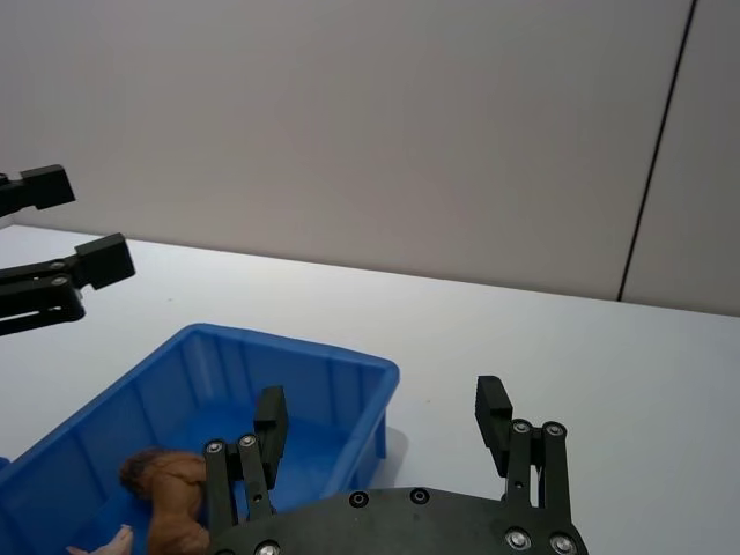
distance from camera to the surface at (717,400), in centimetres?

37.1 cm

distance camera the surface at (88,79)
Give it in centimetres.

60.5 cm

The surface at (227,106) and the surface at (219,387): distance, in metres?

0.360 m

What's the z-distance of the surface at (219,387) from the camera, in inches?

14.9 in

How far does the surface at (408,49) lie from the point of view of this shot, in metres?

0.472 m

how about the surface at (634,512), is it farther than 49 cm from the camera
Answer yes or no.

no

